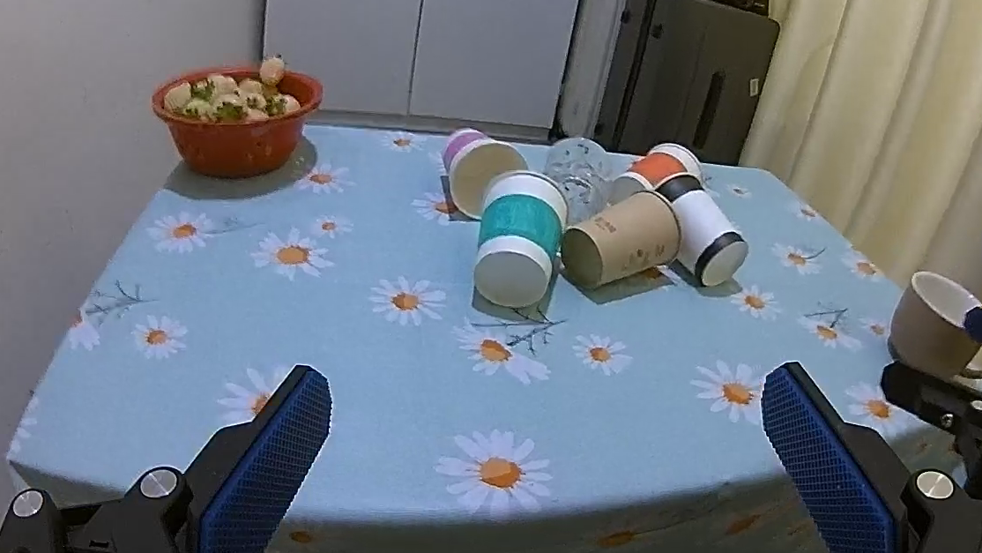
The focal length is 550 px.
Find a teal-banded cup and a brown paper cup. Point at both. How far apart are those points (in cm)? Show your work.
Teal-banded cup: pixel (525, 208), depth ≈ 40.9 cm
Brown paper cup: pixel (633, 236), depth ≈ 43.3 cm
Offset in the image plane ≈ 8.7 cm
Depth offset = 43.3 - 40.9 = 2.4 cm
Distance = √(offset in the image plane² + depth offset²) = √(8.7² + 2.4²) = 9.0 cm
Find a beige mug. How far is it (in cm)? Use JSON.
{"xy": [932, 340], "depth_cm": 38.6}
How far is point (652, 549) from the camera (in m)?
0.31
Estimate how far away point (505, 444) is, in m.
0.29
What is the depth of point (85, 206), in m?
0.62
